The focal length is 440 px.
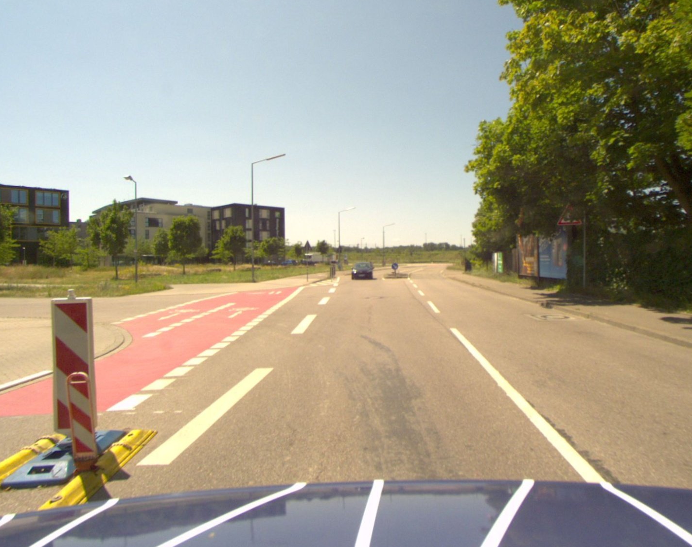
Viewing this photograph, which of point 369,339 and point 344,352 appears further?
point 369,339

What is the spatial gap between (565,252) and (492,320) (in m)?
8.99

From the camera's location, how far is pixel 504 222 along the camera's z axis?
1730 centimetres

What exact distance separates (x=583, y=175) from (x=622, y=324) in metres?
5.11

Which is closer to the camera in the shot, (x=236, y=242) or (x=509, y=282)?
(x=509, y=282)

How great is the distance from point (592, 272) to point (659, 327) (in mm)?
6783

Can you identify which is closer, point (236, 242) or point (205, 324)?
point (205, 324)

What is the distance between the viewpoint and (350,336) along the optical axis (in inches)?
379

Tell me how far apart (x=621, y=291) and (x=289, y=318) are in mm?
10530

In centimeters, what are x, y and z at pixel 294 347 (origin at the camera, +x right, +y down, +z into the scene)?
(-93, 142, 864)

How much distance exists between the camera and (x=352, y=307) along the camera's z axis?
49.8 ft

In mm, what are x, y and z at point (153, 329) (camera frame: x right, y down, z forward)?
(-4857, 1429, 11847)

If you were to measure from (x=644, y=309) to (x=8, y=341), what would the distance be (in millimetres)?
16010

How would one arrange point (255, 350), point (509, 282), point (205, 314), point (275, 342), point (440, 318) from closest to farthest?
point (255, 350), point (275, 342), point (440, 318), point (205, 314), point (509, 282)

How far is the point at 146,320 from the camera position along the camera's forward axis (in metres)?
13.8

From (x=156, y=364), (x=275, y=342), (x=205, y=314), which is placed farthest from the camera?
(x=205, y=314)

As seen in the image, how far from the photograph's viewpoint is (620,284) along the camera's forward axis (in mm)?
13795

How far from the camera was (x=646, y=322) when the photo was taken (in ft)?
33.7

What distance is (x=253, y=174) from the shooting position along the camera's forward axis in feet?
102

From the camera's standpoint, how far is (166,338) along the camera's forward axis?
1056cm

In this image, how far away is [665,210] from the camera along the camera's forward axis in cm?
1247

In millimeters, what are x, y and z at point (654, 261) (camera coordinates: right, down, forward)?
(9073, -341, 12286)

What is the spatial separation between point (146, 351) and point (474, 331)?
6.96m
